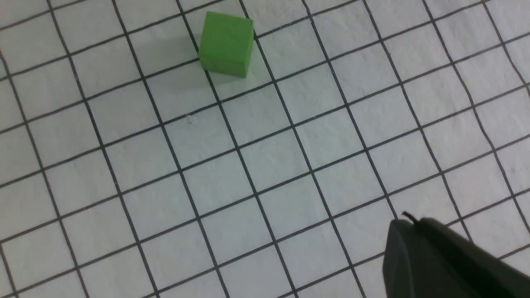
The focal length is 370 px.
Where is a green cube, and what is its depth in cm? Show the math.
Position in the image: (226, 44)
Edges: (200, 39), (251, 49)
Apparent size = sqrt((251 - 200)^2 + (49 - 39)^2) = 52 px
Real size ≈ 3.7 cm
Distance from the camera = focal length * real size / apparent size = 370 * 3.7 / 52 = 26.3 cm
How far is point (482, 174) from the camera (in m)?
0.302
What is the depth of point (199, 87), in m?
0.300
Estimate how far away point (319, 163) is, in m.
0.297
